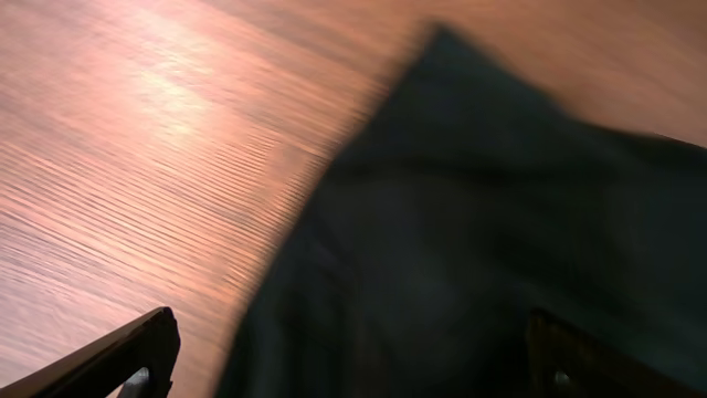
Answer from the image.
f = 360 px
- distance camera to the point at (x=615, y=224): 20.1 cm
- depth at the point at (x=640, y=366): 6.3 cm
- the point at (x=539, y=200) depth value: 19.7 cm
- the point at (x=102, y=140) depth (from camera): 18.1 cm
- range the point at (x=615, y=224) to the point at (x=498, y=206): 6.9 cm
